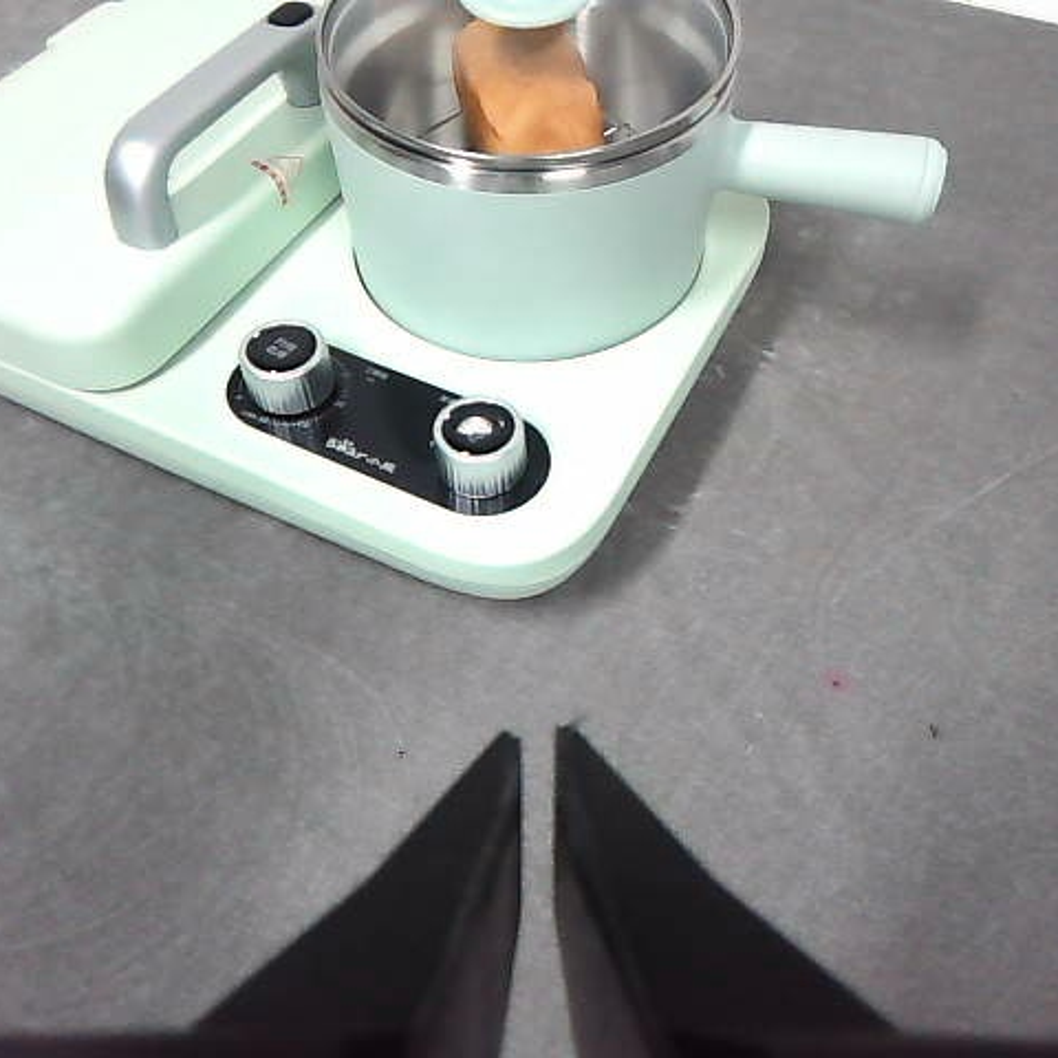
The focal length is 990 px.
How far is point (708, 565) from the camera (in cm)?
41.0
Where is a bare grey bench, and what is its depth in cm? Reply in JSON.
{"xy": [959, 660], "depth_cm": 38.3}
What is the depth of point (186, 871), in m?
0.337
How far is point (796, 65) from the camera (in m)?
0.633
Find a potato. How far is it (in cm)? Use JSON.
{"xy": [525, 95], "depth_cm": 36.9}
